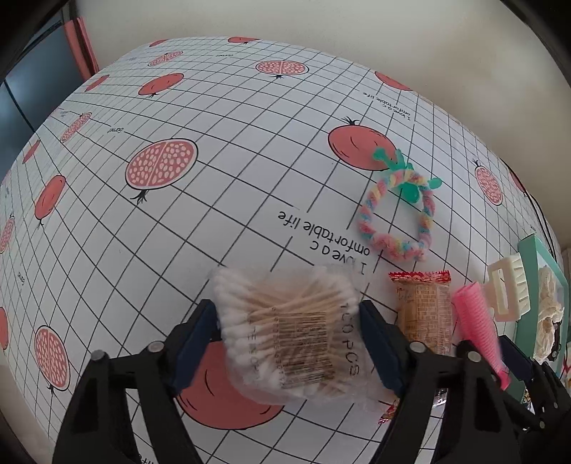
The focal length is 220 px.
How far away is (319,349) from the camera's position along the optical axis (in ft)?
0.323

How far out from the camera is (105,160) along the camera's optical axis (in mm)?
158

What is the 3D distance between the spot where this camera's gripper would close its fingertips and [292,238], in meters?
0.041

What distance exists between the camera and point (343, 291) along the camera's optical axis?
0.364 ft

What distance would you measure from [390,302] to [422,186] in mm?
91

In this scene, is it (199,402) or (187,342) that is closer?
(187,342)

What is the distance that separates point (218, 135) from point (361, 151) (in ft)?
0.418

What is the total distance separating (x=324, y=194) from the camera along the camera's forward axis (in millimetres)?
154

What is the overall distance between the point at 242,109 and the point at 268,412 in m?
0.252

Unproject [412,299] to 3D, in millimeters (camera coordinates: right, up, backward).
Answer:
(74, -31, -109)

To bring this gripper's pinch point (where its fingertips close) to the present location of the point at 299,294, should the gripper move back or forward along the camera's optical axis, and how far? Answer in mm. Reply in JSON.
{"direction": "back", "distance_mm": 19}

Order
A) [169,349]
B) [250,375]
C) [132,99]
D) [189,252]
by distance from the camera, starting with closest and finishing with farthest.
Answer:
[169,349], [250,375], [189,252], [132,99]

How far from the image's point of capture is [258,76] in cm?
21.5

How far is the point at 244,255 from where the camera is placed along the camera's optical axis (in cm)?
13.5

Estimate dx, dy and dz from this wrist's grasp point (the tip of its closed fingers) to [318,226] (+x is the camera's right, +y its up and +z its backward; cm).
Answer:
(2.3, 4.8, -1.5)

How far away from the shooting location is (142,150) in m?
0.163

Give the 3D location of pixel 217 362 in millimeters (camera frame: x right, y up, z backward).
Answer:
(-39, -68, -111)

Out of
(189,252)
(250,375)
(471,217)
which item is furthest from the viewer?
(471,217)

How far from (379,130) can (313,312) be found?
19.3 cm

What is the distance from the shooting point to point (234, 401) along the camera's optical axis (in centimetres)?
10.3

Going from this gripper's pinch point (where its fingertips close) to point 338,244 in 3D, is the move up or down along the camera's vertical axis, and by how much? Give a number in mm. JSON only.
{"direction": "up", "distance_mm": 35}

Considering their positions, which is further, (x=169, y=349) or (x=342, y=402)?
(x=342, y=402)

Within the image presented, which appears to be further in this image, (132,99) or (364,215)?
(132,99)

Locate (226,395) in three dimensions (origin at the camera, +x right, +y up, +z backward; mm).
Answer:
(-34, -88, -103)

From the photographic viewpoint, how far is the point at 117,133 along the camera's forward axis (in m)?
0.173

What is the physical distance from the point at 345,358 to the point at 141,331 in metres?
0.124

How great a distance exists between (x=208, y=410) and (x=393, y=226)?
0.584 feet
